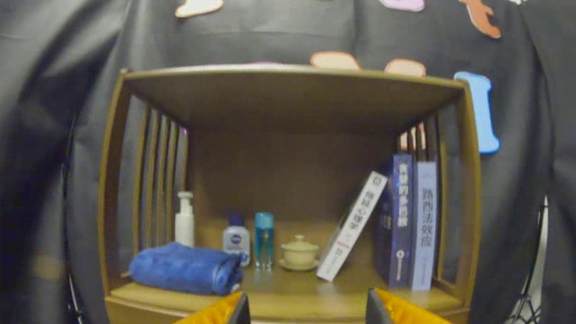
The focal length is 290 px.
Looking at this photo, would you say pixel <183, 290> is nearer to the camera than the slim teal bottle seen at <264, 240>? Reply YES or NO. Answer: YES.
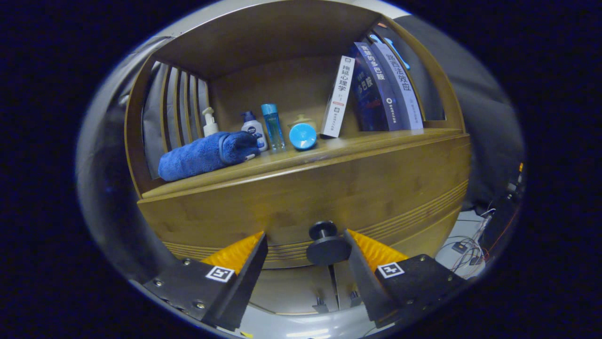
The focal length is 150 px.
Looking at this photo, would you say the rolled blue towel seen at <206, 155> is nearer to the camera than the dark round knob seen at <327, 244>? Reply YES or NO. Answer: NO.
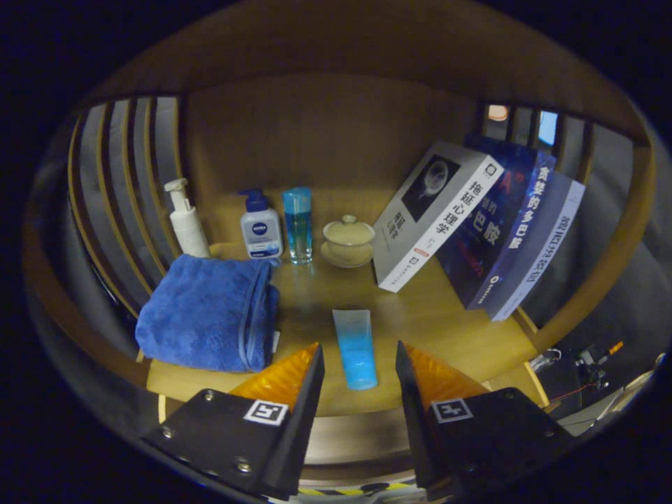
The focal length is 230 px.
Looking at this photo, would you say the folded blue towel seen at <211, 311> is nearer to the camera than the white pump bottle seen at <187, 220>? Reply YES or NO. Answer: YES.
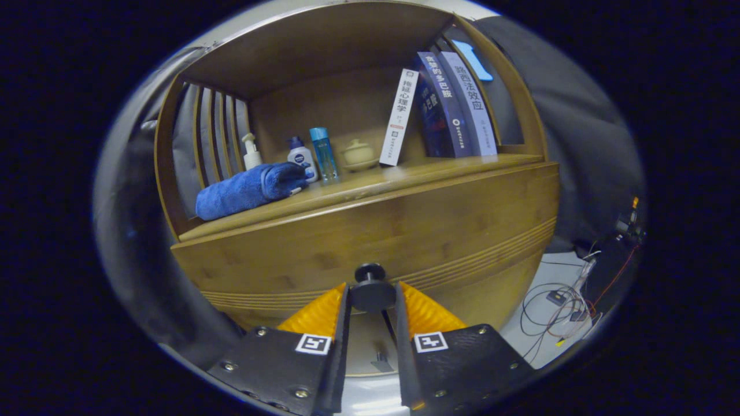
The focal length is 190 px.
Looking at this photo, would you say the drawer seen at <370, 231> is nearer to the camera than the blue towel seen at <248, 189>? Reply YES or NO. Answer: YES.
